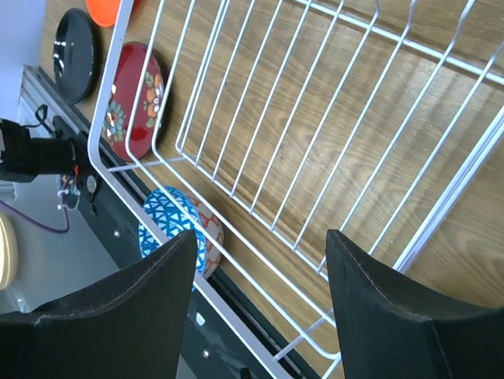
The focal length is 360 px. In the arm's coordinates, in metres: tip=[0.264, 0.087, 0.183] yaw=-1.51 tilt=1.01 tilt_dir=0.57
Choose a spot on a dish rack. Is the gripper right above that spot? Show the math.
Dish rack: at (303, 1)
Where the gripper would land: (397, 207)
Error right in the picture ≈ -0.082 m
Error up in the picture ≈ 0.183 m
Picture right, in the arm's axes = (cos(yaw), sin(yaw)) = (cos(-1.51), sin(-1.51)) = (0.061, -0.998)
Picture up, in the arm's axes = (-sin(yaw), cos(yaw)) = (0.998, 0.061)
Move = error right × picture right + error up × picture up = -0.082 × (0.061, -0.998) + 0.183 × (0.998, 0.061) = (0.178, 0.093) m
New position = tip + move = (0.264, 0.087) + (0.178, 0.093) = (0.442, 0.180) m
Distance to move = √(0.178² + 0.093²) = 0.201 m
Lined up (within 0.02 m)? 0.201 ≥ 0.02, so no
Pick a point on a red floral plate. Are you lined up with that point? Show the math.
Red floral plate: at (131, 61)
Where the gripper would land: (397, 207)
Error right in the picture ≈ -0.355 m
Error up in the picture ≈ 0.185 m
Picture right, in the arm's axes = (cos(yaw), sin(yaw)) = (cos(-1.51), sin(-1.51)) = (0.061, -0.998)
Picture up, in the arm's axes = (-sin(yaw), cos(yaw)) = (0.998, 0.061)
Move = error right × picture right + error up × picture up = -0.355 × (0.061, -0.998) + 0.185 × (0.998, 0.061) = (0.163, 0.366) m
New position = tip + move = (0.264, 0.087) + (0.163, 0.366) = (0.427, 0.453) m
Distance to move = √(0.163² + 0.366²) = 0.401 m
Lined up (within 0.02 m)? 0.401 ≥ 0.02, so no
